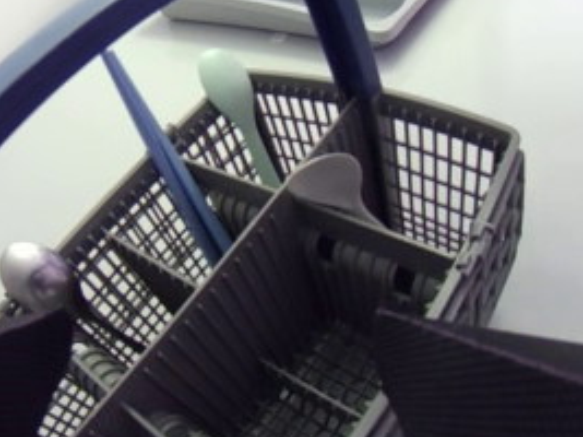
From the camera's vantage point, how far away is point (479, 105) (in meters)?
0.359

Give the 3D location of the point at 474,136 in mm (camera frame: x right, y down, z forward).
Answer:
(75, -32, 190)

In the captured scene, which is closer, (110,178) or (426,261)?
(426,261)

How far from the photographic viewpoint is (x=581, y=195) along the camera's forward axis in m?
0.286

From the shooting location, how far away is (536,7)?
425 millimetres

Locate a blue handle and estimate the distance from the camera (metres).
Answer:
(164,167), 0.209 metres

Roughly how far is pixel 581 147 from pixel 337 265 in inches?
8.88

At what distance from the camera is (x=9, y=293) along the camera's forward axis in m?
0.186

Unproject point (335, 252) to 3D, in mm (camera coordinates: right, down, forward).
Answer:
(19, 14, 208)

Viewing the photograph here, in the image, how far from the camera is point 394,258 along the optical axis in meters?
0.190

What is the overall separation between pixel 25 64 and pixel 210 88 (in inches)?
5.86

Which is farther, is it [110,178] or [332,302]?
[110,178]

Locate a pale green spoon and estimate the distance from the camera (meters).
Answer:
(241,88), 0.236 meters

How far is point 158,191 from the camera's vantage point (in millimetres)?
230

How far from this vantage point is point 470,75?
38.3 cm

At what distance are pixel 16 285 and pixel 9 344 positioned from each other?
131mm

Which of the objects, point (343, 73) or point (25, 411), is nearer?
point (25, 411)

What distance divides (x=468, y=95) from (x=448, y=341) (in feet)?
1.093

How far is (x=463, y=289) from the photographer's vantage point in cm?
15.5
